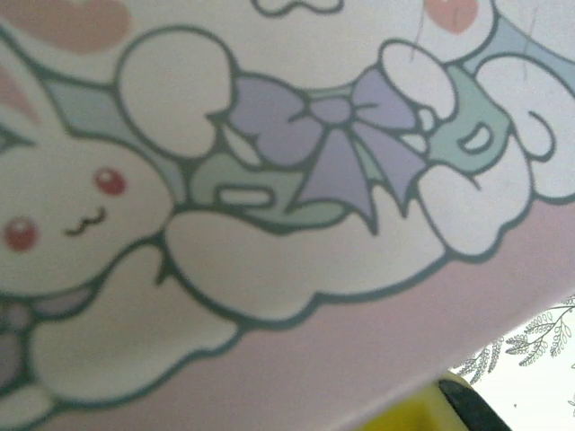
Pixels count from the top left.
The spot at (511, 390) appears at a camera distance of 129 millimetres.
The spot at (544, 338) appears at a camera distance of 141 millimetres.
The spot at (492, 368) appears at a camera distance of 128 millimetres.
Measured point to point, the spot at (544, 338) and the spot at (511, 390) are 28 millimetres apart.
